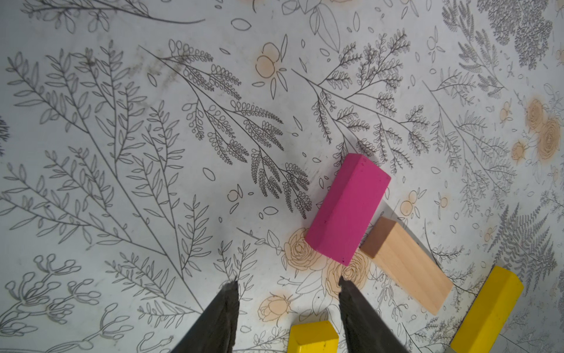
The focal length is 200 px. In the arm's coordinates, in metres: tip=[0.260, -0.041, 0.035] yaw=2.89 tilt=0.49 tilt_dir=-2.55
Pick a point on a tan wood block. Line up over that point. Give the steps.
Tan wood block: at (390, 246)
Where the gripper would land: (268, 260)
Error right in the image: about 0.082 m
Error up in the image: about 0.002 m
Image right, in the arm's axes = (cos(yaw), sin(yaw)) = (cos(2.89), sin(2.89)) = (-0.969, 0.249)
Image up, in the arm's axes = (-sin(yaw), cos(yaw)) = (-0.249, -0.969)
Move = error right * image right + error up * image up = 0.082 * (-0.969, 0.249) + 0.002 * (-0.249, -0.969) = (-0.080, 0.018) m
Goal = tip + move = (0.260, -0.041) + (-0.080, 0.018) = (0.180, -0.023) m
Length of the move = sqrt((-0.080)^2 + 0.018^2) = 0.082 m
Lined up before the move (within 0.02 m)? 0.082 >= 0.02, so no
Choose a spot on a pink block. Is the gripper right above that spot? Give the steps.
Pink block: at (353, 197)
Where the gripper would land: (268, 260)
Error right in the image: about 0.049 m
Error up in the image: about 0.035 m
Image right, in the arm's axes = (cos(yaw), sin(yaw)) = (cos(2.89), sin(2.89)) = (-0.969, 0.249)
Image up, in the arm's axes = (-sin(yaw), cos(yaw)) = (-0.249, -0.969)
Move = error right * image right + error up * image up = 0.049 * (-0.969, 0.249) + 0.035 * (-0.249, -0.969) = (-0.056, -0.022) m
Goal = tip + move = (0.260, -0.041) + (-0.056, -0.022) = (0.204, -0.063) m
Length of the move = sqrt((-0.056)^2 + (-0.022)^2) = 0.060 m
Lined up (within 0.02 m)? 0.060 >= 0.02, so no
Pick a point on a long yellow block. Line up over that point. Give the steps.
Long yellow block: at (498, 296)
Where the gripper would land: (268, 260)
Error right in the image: about 0.224 m
Error up in the image: about -0.067 m
Image right, in the arm's axes = (cos(yaw), sin(yaw)) = (cos(2.89), sin(2.89)) = (-0.969, 0.249)
Image up, in the arm's axes = (-sin(yaw), cos(yaw)) = (-0.249, -0.969)
Move = error right * image right + error up * image up = 0.224 * (-0.969, 0.249) + (-0.067) * (-0.249, -0.969) = (-0.200, 0.121) m
Goal = tip + move = (0.260, -0.041) + (-0.200, 0.121) = (0.060, 0.080) m
Length of the move = sqrt((-0.200)^2 + 0.121^2) = 0.234 m
Lined up before the move (within 0.02 m)? 0.234 >= 0.02, so no
